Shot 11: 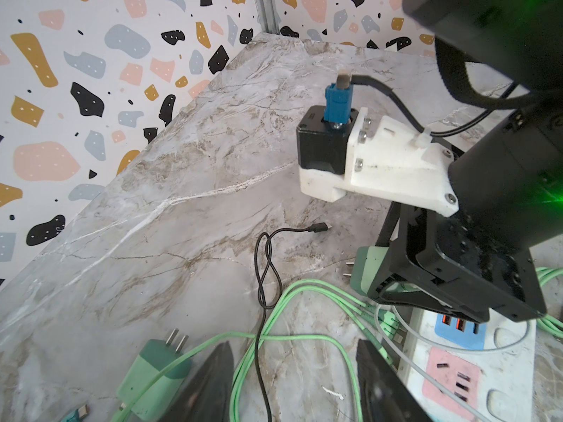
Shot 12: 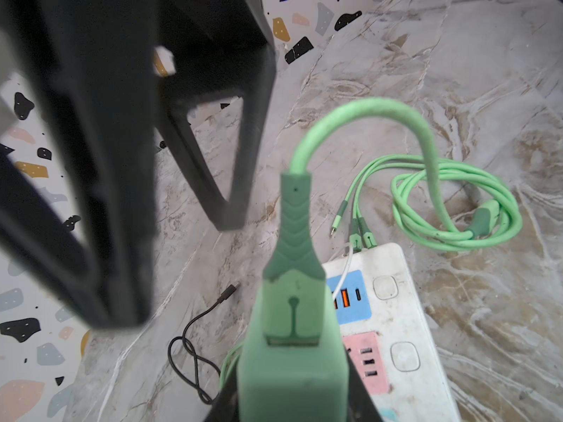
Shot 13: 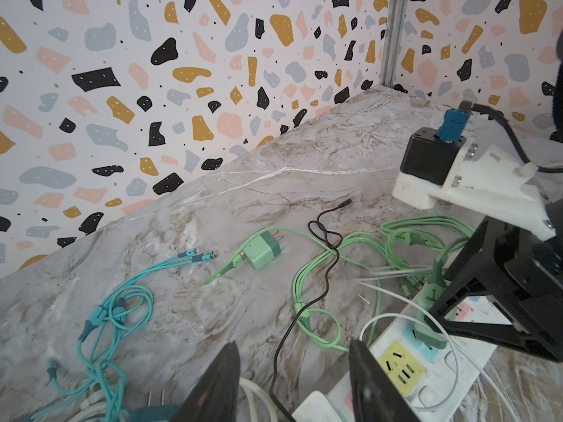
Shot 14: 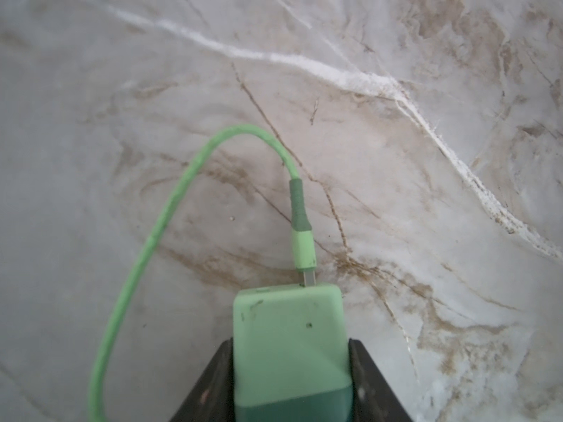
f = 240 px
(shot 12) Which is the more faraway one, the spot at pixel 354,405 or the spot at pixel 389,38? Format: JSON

{"result": "spot at pixel 389,38"}

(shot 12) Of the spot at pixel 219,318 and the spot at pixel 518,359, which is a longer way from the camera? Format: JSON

{"result": "spot at pixel 219,318"}

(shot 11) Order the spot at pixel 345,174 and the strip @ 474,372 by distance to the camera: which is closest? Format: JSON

{"result": "spot at pixel 345,174"}

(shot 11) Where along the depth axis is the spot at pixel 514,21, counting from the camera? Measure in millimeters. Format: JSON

{"result_mm": 59}

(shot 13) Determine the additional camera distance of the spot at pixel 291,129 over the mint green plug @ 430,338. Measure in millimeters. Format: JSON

{"result_mm": 391}

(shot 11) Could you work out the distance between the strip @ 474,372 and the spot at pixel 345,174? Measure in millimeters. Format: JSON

{"result_mm": 166}

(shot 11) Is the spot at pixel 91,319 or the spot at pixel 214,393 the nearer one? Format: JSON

{"result": "spot at pixel 214,393"}

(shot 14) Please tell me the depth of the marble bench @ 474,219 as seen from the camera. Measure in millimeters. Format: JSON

{"result_mm": 128}

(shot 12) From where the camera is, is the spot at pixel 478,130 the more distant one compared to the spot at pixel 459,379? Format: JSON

{"result": true}

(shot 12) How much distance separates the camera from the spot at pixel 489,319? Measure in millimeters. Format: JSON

{"result_mm": 149}

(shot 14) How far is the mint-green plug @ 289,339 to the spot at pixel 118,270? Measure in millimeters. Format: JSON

{"result_mm": 68}

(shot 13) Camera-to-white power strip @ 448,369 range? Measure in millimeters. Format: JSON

{"result_mm": 205}

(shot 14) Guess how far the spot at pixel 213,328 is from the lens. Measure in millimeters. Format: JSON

{"result_mm": 95}

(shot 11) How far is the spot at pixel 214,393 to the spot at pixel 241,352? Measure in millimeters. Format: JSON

{"result_mm": 168}

